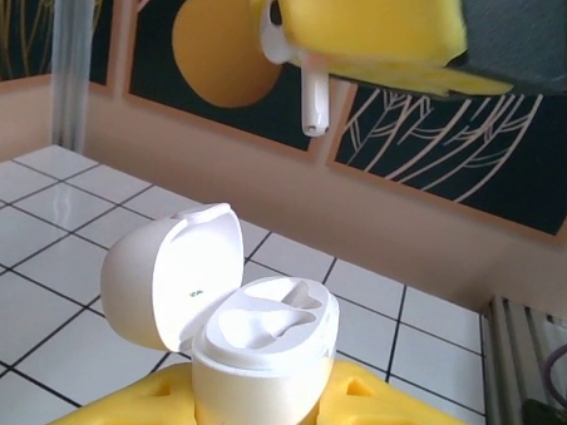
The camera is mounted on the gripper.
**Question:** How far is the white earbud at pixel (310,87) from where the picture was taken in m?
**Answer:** 0.114 m

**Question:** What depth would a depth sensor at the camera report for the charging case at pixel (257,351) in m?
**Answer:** 0.072 m

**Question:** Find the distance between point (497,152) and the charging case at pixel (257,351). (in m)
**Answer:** 0.661 m

